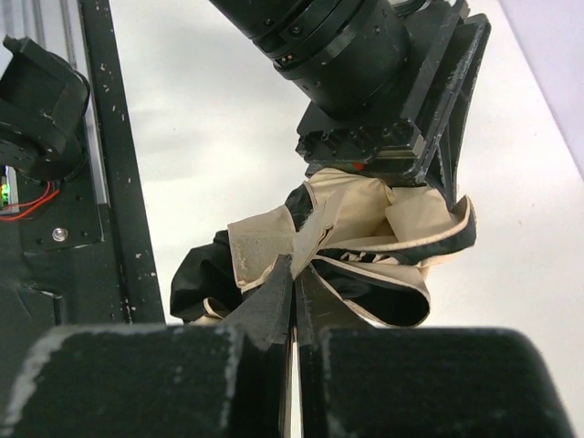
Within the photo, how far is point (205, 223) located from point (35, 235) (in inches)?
6.86

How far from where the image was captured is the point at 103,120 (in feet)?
1.436

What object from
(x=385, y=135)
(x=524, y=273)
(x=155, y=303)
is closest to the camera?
(x=385, y=135)

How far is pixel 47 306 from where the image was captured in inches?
13.94

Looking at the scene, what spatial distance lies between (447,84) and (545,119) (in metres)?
0.603

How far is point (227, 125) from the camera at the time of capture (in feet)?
1.546

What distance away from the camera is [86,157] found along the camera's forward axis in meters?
0.407

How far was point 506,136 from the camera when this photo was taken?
59.6 centimetres

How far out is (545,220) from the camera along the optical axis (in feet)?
1.846

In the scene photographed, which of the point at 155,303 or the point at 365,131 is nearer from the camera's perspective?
the point at 365,131

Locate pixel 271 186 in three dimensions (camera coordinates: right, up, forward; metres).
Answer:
(-0.029, 0.035, 0.461)

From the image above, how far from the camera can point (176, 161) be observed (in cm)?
44.0

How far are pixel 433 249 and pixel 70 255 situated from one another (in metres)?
0.365

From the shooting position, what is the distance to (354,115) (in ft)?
0.588

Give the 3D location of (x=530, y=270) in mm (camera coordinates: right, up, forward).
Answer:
(351, -86, 526)

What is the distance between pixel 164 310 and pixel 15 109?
22.9cm

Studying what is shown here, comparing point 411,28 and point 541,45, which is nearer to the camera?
point 411,28

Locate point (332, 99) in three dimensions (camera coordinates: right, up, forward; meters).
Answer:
(0.019, 0.056, 0.176)

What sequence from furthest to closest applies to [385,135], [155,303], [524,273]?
[524,273] → [155,303] → [385,135]

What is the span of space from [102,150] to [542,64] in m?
0.750

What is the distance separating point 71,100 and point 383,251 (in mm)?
299

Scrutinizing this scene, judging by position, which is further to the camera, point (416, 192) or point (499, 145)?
point (499, 145)

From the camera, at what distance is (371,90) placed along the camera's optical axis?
0.173 meters
